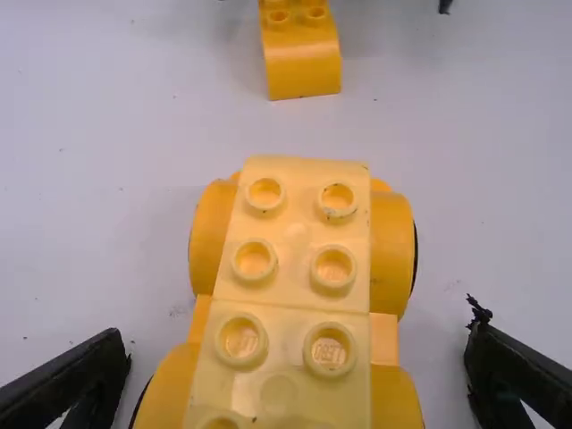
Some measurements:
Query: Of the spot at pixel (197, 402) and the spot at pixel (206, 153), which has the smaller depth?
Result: the spot at pixel (197, 402)
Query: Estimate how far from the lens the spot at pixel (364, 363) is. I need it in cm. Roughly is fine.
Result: 6 cm
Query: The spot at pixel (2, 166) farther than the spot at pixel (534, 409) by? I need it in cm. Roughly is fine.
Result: 7 cm
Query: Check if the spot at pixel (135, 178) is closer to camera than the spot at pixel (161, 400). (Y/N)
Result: N
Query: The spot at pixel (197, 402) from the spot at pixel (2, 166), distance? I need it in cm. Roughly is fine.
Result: 14 cm
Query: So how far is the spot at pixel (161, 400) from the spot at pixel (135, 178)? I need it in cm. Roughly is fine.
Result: 9 cm
